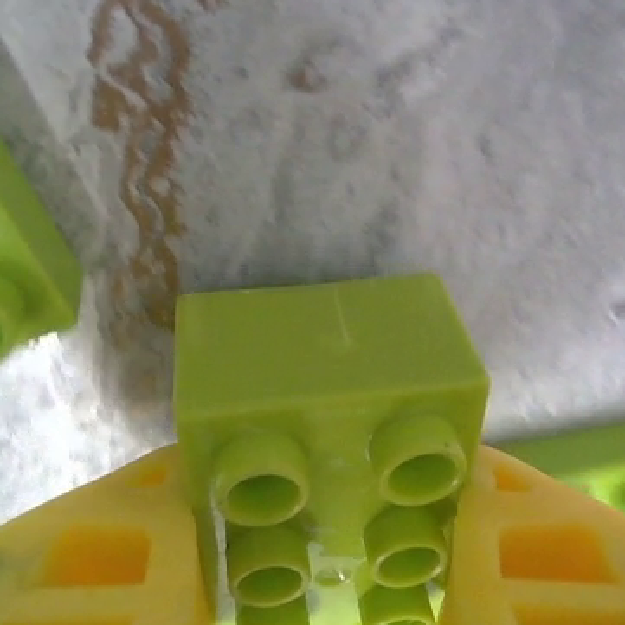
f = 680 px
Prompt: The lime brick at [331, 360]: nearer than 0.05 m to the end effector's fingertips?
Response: yes

